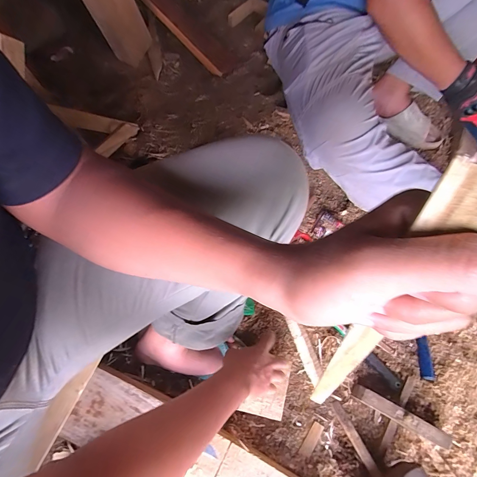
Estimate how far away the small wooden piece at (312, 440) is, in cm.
59.4
